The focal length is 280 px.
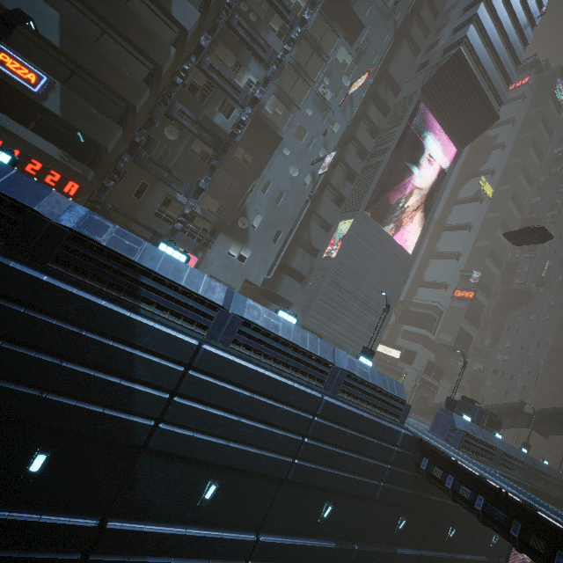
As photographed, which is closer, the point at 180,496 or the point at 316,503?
the point at 180,496

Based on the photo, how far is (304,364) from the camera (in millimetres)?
12398

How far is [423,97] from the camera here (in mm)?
29594

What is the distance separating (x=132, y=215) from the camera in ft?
63.3

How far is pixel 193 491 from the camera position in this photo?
10.0 metres

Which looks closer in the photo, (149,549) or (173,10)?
(149,549)

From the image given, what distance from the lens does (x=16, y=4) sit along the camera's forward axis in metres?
13.7

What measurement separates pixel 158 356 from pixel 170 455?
11.4 ft

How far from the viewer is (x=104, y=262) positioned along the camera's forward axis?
27.7 ft

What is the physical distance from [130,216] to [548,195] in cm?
8095

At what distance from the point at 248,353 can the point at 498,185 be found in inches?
2463

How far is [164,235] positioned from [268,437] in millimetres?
15465

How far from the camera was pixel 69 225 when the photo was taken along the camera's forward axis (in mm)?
8109

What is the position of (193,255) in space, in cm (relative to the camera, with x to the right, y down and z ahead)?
(-614, -182, 1973)

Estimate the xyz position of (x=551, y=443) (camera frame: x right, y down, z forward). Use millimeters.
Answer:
(60043, 36143, 62688)

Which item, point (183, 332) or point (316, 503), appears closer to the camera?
point (183, 332)

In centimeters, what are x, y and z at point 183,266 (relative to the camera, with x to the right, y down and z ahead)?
(-348, -52, 999)

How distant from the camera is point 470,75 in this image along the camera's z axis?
93.2ft

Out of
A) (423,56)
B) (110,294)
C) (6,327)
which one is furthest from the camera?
(423,56)

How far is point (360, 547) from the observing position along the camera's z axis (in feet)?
46.2

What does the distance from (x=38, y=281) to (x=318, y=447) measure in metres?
11.8

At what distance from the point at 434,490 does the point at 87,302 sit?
20559 millimetres

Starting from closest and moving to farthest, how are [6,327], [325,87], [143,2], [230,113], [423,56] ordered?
[6,327] < [143,2] < [230,113] < [325,87] < [423,56]
